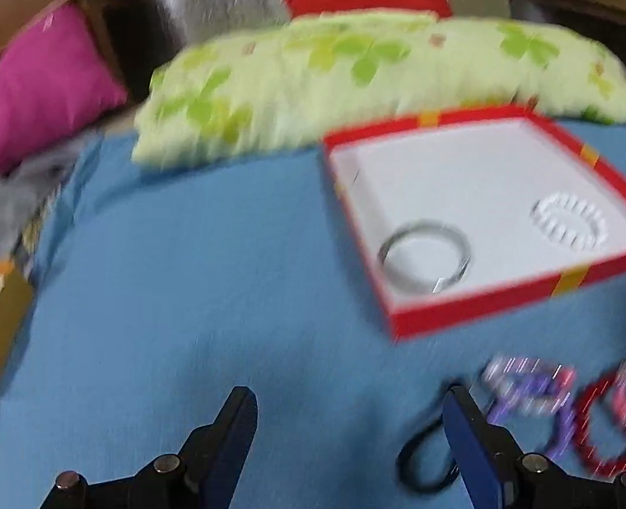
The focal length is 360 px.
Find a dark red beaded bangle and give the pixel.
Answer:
(610, 426)

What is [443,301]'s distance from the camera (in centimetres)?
18.7

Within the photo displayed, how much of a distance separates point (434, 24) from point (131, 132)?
0.53 metres

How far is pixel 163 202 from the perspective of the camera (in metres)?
0.43

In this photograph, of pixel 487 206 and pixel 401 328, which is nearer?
pixel 401 328

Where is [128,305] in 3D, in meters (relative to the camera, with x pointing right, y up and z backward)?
(-0.172, -0.042, -0.298)

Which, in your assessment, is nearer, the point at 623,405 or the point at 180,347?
the point at 623,405

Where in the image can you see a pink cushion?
[39, 82]

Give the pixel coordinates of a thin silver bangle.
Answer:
(424,263)

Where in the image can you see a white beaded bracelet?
(572, 225)

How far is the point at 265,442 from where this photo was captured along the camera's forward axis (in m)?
0.18

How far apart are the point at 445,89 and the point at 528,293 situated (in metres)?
0.29

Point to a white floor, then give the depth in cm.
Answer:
(505, 236), 24.9 cm

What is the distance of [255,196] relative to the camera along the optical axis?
37.7cm

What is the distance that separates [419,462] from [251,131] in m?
0.39

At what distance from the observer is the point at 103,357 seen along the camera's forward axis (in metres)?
0.26

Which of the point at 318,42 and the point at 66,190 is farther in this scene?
the point at 66,190

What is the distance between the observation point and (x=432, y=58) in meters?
0.37

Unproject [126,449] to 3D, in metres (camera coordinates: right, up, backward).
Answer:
(-0.133, -0.127, -0.194)

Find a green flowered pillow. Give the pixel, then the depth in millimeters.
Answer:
[377,70], 383 millimeters

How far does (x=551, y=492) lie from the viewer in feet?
0.16

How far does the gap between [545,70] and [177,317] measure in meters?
0.52

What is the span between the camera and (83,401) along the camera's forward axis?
230mm
